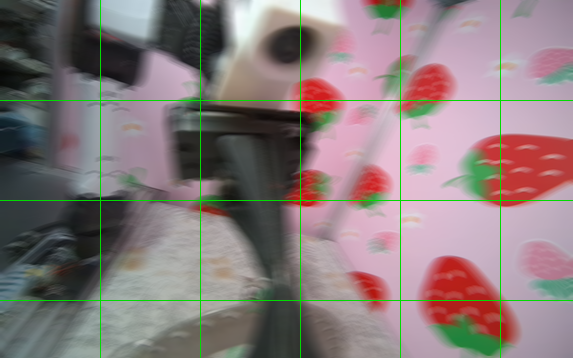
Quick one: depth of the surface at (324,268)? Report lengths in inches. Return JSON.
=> {"value_in": 28.2}
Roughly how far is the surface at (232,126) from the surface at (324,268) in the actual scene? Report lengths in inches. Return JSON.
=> {"value_in": 27.9}
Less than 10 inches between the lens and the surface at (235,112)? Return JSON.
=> {"value": true}
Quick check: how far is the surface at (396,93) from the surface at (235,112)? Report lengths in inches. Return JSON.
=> {"value_in": 33.7}
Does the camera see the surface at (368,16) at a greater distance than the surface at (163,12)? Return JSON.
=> {"value": true}
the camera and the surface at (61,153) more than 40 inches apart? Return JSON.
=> {"value": false}
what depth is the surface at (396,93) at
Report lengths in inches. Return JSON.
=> {"value_in": 31.2}
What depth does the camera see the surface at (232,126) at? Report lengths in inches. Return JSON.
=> {"value_in": 4.8}
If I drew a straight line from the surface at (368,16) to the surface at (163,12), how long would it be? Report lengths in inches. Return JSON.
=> {"value_in": 28.9}
